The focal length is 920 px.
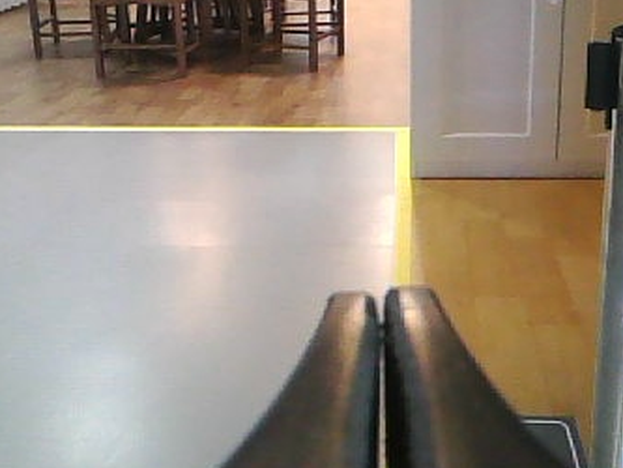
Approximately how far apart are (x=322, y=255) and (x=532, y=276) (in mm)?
538

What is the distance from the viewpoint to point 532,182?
2.761 meters

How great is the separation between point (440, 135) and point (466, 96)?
0.155m

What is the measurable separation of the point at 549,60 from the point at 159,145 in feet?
4.492

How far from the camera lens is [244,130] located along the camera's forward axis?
3327 millimetres

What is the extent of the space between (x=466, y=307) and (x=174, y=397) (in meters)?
0.679

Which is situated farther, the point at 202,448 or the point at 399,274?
the point at 399,274

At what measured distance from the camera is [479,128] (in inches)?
112.08

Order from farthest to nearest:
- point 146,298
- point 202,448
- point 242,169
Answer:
point 242,169 > point 146,298 > point 202,448

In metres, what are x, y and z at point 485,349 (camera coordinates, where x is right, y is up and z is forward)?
(0.361, -0.238, 1.936)

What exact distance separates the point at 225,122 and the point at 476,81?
104.0 cm

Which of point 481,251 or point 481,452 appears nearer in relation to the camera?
point 481,452

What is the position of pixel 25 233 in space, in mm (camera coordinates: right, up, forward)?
(-788, 8, 2628)

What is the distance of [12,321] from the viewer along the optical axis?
2.154m

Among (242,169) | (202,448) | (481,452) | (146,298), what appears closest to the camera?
(481,452)

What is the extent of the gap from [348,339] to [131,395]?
5.929ft

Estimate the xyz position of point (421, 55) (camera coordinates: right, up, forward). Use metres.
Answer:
(0.337, 0.550, 2.787)

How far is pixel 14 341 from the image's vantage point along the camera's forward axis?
2.070 m

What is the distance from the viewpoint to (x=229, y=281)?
2.279 metres

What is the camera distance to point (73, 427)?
1767 millimetres

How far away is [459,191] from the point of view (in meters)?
2.734

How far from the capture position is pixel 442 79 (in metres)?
2.805

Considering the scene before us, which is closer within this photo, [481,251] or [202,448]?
[202,448]
